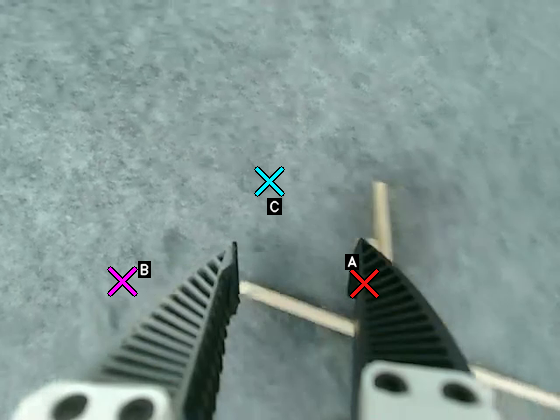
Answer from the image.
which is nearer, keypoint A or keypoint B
keypoint A
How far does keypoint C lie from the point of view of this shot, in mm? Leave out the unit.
170
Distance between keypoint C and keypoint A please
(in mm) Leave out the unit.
75
